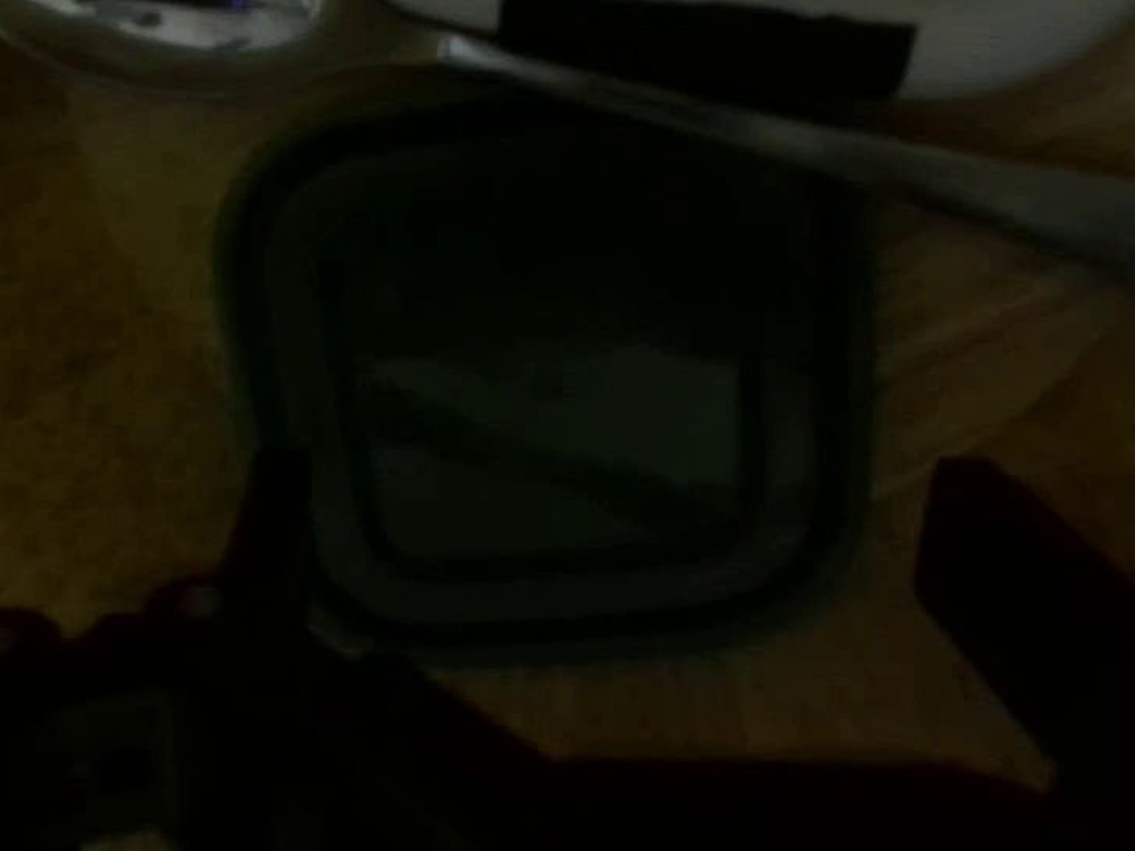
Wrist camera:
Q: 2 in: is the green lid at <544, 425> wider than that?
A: Yes
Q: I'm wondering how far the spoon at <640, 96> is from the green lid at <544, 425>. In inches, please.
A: Measured point to point, the green lid at <544, 425> and the spoon at <640, 96> are 2.0 in apart.
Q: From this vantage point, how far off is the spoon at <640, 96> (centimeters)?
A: Along the camera's viewing axis, the spoon at <640, 96> is 14.9 cm out.
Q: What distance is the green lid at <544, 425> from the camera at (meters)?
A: The camera sees the green lid at <544, 425> at a depth of 0.172 m.
